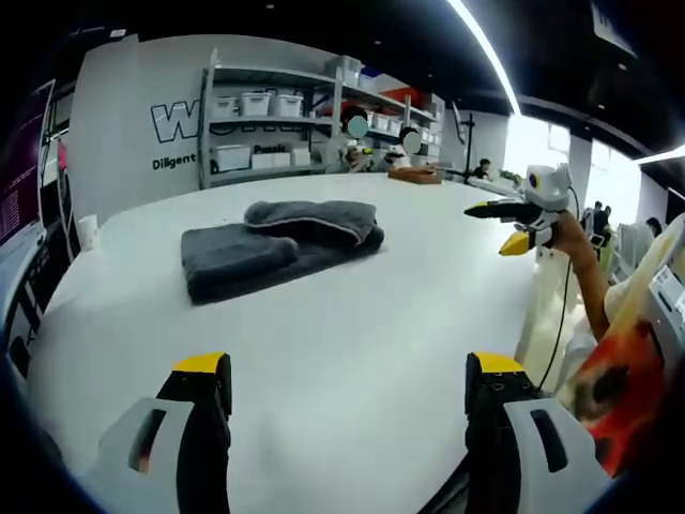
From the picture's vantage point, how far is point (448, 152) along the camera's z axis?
503.8 centimetres

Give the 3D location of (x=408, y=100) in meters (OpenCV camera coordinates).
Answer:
(1.032, -2.602, 3.025)

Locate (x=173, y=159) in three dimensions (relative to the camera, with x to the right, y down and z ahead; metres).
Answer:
(-1.902, -1.076, 1.792)

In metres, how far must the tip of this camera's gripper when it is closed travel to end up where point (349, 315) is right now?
0.116

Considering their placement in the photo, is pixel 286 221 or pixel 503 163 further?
pixel 503 163

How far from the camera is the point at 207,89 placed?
1298mm

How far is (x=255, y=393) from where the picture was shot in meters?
0.144

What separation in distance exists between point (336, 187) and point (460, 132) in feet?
5.045

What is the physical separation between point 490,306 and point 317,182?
95.0 cm

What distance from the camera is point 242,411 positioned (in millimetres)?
127

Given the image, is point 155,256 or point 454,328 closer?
point 454,328

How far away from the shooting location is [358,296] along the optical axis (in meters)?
0.271

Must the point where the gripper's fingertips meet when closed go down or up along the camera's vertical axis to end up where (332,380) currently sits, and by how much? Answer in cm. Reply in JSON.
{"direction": "down", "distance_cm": 5.0}

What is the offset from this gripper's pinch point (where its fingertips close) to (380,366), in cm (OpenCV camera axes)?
(3.2, 4.5, 5.5)

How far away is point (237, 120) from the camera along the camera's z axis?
165.7cm

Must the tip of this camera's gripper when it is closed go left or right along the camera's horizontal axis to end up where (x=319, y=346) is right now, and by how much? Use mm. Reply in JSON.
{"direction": "left", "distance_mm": 22}

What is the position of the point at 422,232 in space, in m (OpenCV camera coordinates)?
(0.171, -0.053, 0.490)

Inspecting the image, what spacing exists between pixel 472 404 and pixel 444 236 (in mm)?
460

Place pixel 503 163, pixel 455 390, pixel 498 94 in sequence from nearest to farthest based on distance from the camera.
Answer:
pixel 455 390, pixel 498 94, pixel 503 163

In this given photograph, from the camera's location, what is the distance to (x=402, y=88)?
3.713 metres

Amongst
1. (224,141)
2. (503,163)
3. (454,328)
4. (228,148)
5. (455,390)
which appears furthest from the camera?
(503,163)

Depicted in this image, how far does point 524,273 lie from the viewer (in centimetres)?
34.3

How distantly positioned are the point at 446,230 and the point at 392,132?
3.339m

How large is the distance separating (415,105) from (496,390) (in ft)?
17.936

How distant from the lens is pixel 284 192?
814 mm

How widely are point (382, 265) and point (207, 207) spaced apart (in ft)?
1.959

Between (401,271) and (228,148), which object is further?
(228,148)
